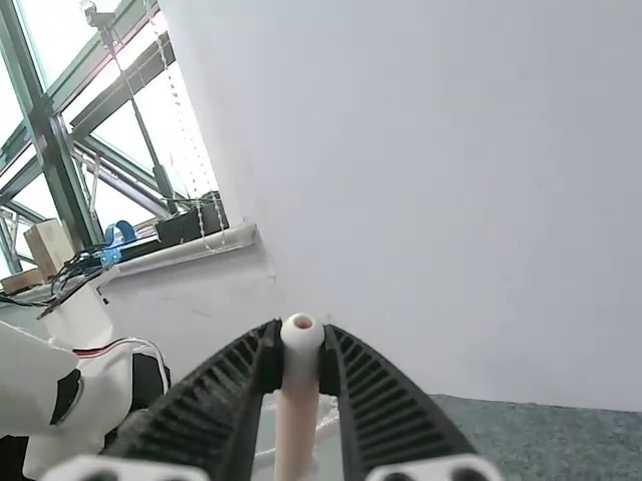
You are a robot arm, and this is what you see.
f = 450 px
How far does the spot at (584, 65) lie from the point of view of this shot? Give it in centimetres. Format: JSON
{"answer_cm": 40.9}

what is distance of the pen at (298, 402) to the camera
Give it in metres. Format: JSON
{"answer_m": 0.128}

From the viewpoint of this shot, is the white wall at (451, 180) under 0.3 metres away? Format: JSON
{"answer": false}

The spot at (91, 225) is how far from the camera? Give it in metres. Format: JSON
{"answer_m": 1.625}

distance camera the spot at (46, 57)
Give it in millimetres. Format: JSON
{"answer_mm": 1603}

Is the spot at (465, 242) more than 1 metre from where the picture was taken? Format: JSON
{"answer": false}

